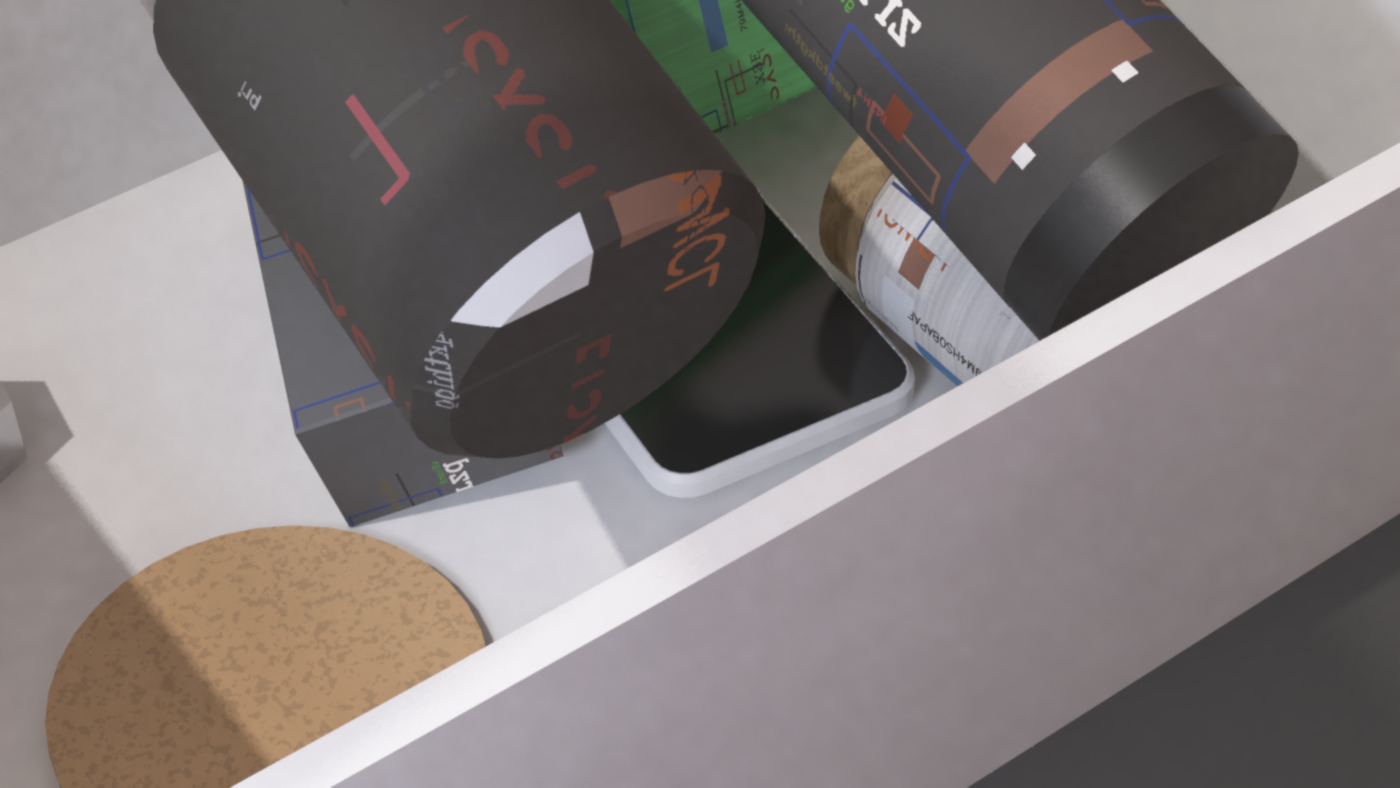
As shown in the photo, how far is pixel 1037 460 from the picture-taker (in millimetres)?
511

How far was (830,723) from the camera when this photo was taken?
52.2cm

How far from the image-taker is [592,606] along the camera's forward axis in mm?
459

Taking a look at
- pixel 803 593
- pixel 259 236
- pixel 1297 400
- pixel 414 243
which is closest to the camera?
pixel 803 593

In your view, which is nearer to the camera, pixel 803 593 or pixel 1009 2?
pixel 803 593

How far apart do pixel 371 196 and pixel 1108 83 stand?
153mm

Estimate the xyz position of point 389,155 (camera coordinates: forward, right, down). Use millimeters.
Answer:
(523, -62, -48)

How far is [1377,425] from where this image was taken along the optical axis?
0.596 m

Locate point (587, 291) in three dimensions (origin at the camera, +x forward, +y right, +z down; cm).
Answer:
(52.5, -2.3, -2.1)

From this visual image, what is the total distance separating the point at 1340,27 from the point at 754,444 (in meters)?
0.180

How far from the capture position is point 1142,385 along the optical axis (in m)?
0.518

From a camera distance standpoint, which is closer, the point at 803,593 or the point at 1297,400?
the point at 803,593

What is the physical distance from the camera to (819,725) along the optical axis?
1.706 ft

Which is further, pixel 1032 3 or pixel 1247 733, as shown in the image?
pixel 1247 733

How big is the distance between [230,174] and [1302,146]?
11.45 inches

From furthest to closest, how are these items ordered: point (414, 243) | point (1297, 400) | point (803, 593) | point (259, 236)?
point (259, 236)
point (1297, 400)
point (414, 243)
point (803, 593)

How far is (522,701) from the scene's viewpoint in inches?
17.78

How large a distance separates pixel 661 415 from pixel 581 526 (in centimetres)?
3.6

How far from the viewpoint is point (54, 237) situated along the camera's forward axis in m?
0.705

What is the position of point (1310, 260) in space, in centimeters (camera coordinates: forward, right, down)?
(53.0, 12.4, -2.7)

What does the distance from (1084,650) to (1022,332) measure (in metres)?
0.079

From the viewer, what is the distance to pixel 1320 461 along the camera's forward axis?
0.588 meters

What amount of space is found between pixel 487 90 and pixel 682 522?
0.146m
